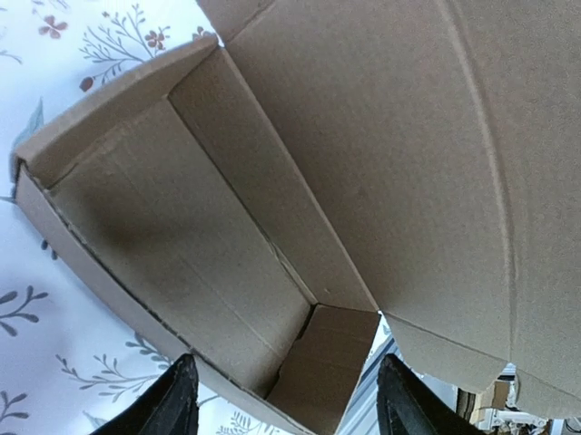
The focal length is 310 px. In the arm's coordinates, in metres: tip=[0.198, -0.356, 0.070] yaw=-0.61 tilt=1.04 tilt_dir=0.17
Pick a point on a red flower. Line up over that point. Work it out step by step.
Red flower: at (53, 29)
Spot straight below the gripper: (180, 340)
Error right in the picture ≈ -0.090 m
Error up in the picture ≈ 0.135 m
Picture right, in the arm's axes = (cos(yaw), sin(yaw)) = (cos(-0.61), sin(-0.61)) = (0.820, -0.573)
Picture up, in the arm's axes = (-sin(yaw), cos(yaw)) = (0.573, 0.820)
Move = error right × picture right + error up × picture up = -0.090 × (0.820, -0.573) + 0.135 × (0.573, 0.820) = (0.004, 0.162) m
Target = tip + move = (0.198, -0.356) + (0.004, 0.162) = (0.202, -0.194) m
Distance to move = √(0.004² + 0.162²) = 0.162 m
Lined up before moving (within 0.02 m)? 0.162 ≥ 0.02, so no
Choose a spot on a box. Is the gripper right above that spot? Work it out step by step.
Box: at (374, 154)
Spot straight below the gripper: (180, 340)
Error right in the picture ≈ 0.011 m
Error up in the picture ≈ 0.072 m
Picture right, in the arm's axes = (cos(yaw), sin(yaw)) = (cos(-0.61), sin(-0.61)) = (0.820, -0.573)
Picture up, in the arm's axes = (-sin(yaw), cos(yaw)) = (0.573, 0.820)
Move = error right × picture right + error up × picture up = 0.011 × (0.820, -0.573) + 0.072 × (0.573, 0.820) = (0.050, 0.053) m
Target = tip + move = (0.198, -0.356) + (0.050, 0.053) = (0.248, -0.303) m
Distance to move = √(0.050² + 0.053²) = 0.073 m
Lined up (within 0.02 m)? 0.073 ≥ 0.02, so no
